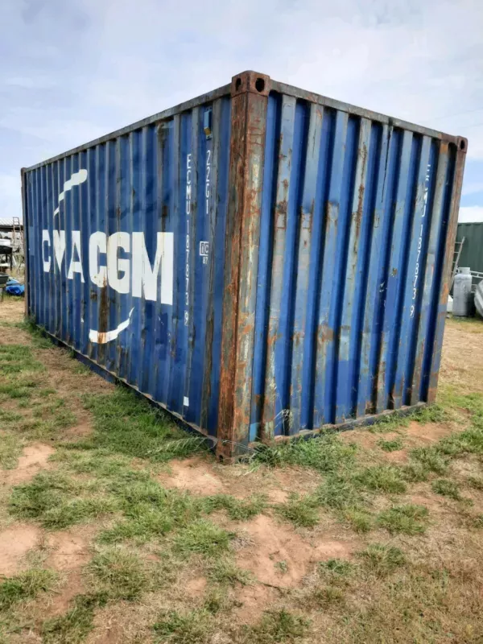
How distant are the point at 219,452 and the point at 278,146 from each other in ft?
8.39

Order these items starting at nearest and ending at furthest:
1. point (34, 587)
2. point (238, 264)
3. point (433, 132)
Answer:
point (34, 587) < point (238, 264) < point (433, 132)

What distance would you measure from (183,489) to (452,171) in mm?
4309

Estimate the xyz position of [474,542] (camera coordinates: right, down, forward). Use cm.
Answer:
(151, 143, 304)

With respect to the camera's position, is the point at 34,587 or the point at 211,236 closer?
the point at 34,587

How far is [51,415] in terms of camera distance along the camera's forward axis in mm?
4926

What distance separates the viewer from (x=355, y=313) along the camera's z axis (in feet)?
15.3

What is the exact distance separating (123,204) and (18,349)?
3612 mm

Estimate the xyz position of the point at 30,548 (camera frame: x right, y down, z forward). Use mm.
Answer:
(-1243, 1338, 2781)

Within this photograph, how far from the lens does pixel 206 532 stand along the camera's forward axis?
2943mm

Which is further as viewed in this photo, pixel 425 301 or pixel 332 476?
pixel 425 301

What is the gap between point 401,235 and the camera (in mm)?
4863

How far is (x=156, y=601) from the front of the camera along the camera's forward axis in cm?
239

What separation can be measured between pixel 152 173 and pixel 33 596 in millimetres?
3792

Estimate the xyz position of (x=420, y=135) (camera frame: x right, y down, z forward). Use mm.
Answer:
(1814, -1887, 4770)

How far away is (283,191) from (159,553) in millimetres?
2782

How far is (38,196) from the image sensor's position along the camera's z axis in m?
8.58

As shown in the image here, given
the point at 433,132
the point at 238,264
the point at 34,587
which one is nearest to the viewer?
the point at 34,587

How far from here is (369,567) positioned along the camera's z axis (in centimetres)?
274

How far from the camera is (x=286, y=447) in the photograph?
13.7 feet

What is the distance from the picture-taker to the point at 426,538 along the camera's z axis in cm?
306

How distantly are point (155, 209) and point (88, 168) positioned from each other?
6.99ft
